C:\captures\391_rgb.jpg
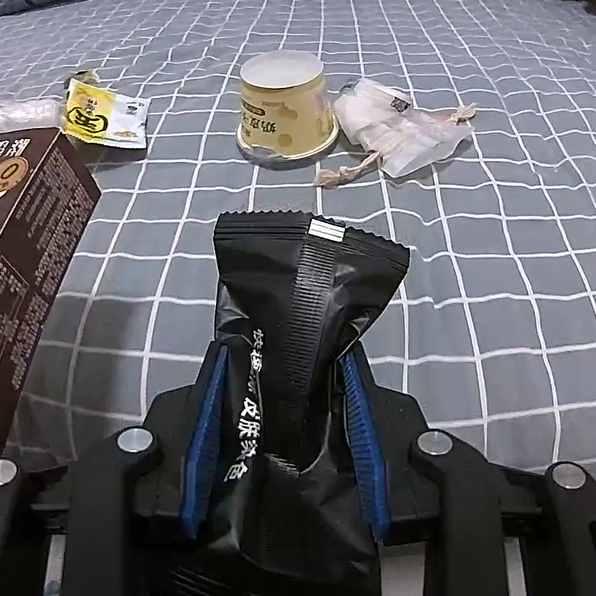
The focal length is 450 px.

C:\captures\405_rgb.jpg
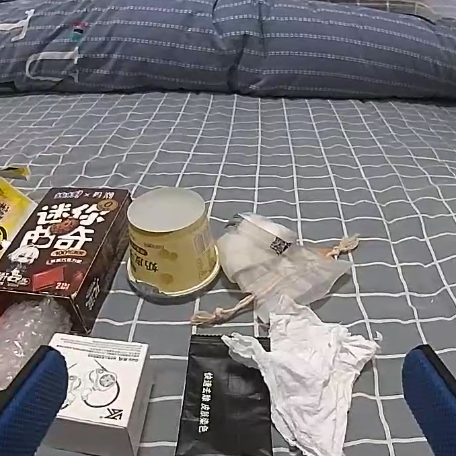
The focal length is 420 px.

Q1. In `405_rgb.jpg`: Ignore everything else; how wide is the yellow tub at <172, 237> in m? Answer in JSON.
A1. {"estimate_m": 0.072}

